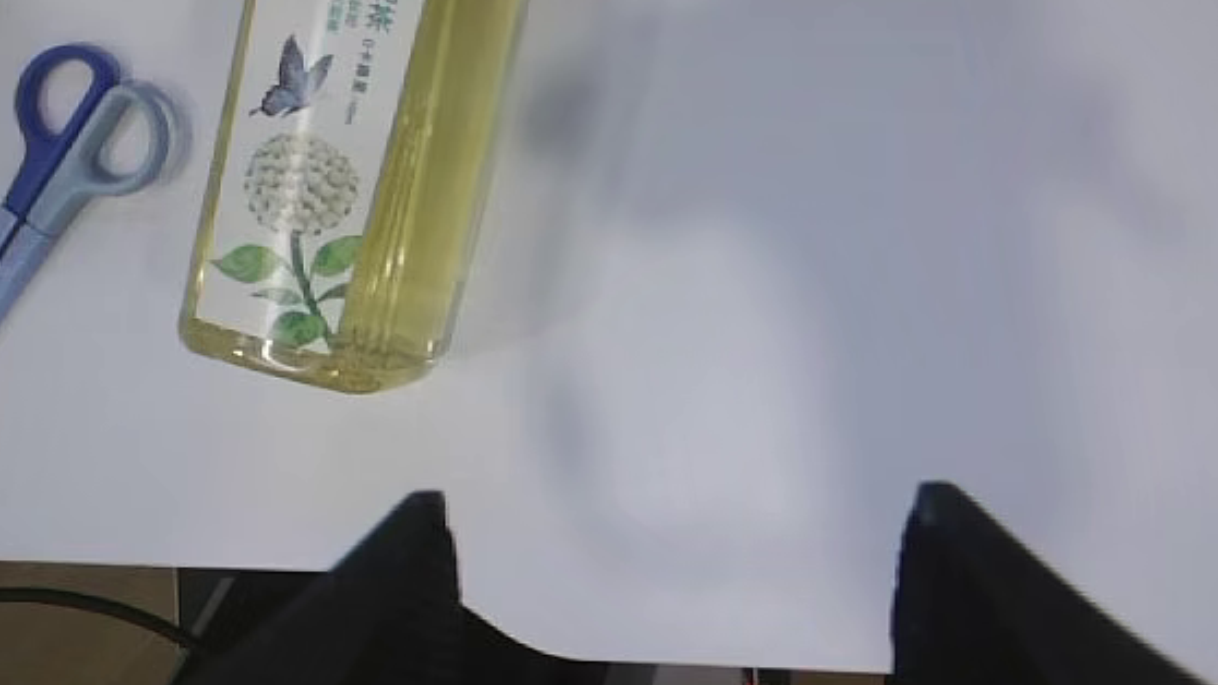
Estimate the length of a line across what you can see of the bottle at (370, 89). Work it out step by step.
Actual span ~ 6.8 cm
Edges: (235, 61), (494, 115)
Apparent span = sqrt((494 - 235)**2 + (115 - 61)**2) = 265 px
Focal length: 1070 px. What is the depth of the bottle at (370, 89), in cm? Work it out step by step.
Depth = focal length * actual span / apparent span = 1070 * 6.8 / 265 = 27.5 cm
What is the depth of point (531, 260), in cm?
32.3
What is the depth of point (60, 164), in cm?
32.8
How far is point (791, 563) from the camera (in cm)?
31.9
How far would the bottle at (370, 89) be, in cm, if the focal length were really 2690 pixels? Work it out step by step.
Depth = focal length * actual span / apparent span = 2690 * 6.8 / 265 = 69.0 cm
